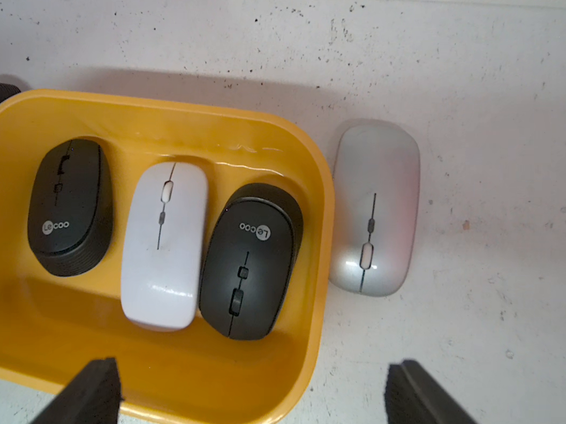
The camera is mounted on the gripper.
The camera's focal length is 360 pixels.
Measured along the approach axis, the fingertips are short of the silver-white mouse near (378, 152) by 17.3 cm.
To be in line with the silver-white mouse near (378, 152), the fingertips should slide 8.1 cm right.
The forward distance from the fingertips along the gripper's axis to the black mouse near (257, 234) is 13.4 cm.
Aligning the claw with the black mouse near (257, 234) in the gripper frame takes 0.4 cm left and 4.9 cm down.
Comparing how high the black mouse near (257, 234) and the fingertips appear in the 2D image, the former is higher.
